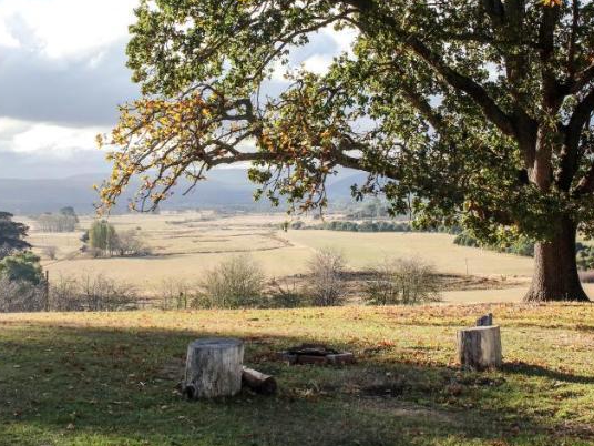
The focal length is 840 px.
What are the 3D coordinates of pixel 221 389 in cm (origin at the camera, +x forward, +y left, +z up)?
(991, 88, -192)

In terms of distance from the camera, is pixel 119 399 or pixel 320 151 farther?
pixel 320 151

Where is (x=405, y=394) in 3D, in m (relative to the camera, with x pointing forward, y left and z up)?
(10.29, -1.30, -2.04)

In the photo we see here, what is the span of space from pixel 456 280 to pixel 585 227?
25.7m

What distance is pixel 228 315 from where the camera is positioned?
18.8m

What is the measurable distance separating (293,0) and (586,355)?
959cm

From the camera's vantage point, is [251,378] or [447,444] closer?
[447,444]

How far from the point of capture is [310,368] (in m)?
11.6

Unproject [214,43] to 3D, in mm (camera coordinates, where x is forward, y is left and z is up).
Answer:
(17729, 1772, 3851)

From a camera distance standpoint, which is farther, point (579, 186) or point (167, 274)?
point (167, 274)

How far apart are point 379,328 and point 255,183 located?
525 cm

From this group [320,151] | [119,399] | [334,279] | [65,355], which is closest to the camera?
[119,399]

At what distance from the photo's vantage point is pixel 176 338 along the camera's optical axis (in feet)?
47.6

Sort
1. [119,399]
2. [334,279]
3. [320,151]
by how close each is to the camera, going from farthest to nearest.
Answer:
[334,279]
[320,151]
[119,399]

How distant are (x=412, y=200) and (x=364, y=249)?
192 ft

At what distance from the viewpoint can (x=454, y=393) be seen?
10334mm

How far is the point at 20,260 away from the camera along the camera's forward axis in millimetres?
63348

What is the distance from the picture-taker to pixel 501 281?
150 ft

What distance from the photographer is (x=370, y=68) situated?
1915cm

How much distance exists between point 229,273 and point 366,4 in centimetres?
2329

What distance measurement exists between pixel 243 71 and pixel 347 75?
2389 millimetres

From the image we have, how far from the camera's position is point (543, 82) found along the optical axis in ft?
63.3

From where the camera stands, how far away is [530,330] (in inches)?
606
